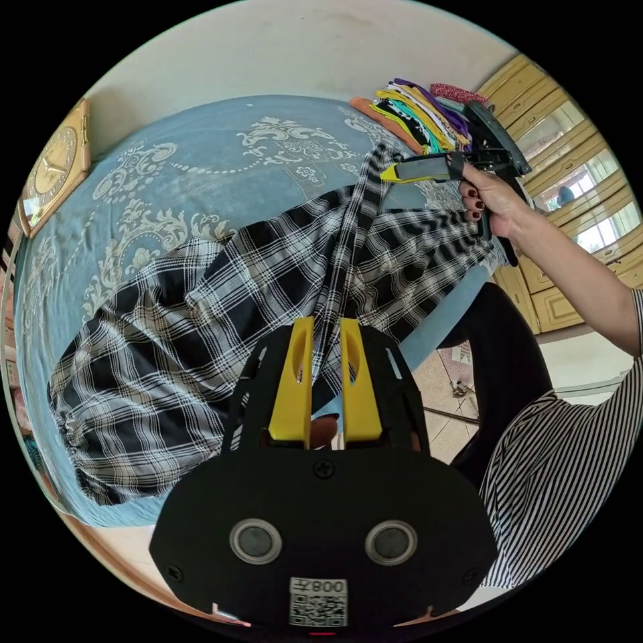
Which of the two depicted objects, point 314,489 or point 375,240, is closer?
point 314,489

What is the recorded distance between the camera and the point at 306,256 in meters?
0.297

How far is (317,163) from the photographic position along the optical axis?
0.376 m

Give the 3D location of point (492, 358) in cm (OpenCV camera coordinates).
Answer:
(47.2, 8.4, 39.8)

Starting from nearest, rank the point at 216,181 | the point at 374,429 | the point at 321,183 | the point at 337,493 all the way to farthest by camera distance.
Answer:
the point at 337,493
the point at 374,429
the point at 216,181
the point at 321,183

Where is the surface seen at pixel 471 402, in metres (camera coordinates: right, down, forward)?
(1.275, 0.643, 1.265)

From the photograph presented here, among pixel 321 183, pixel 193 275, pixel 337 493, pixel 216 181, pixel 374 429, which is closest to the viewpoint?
pixel 337 493

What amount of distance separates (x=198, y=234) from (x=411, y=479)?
394 mm

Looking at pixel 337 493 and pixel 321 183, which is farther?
pixel 321 183

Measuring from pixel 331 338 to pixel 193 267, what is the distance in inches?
9.03

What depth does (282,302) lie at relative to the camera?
27.6cm

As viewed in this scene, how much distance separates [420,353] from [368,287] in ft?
0.555

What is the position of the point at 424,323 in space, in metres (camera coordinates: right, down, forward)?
(0.203, -0.010, 0.350)

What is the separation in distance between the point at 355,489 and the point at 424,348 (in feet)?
1.204

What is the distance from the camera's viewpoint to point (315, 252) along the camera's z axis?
0.307m

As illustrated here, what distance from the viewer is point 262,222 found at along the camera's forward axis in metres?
0.269

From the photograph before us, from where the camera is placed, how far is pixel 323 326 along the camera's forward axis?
263 millimetres

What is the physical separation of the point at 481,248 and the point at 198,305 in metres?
0.838

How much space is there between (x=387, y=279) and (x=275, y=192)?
0.291m

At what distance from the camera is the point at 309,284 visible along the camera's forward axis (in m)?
0.290

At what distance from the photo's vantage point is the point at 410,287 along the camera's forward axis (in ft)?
1.139

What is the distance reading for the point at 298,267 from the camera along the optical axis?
0.951ft

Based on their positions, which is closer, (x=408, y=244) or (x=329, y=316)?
(x=329, y=316)
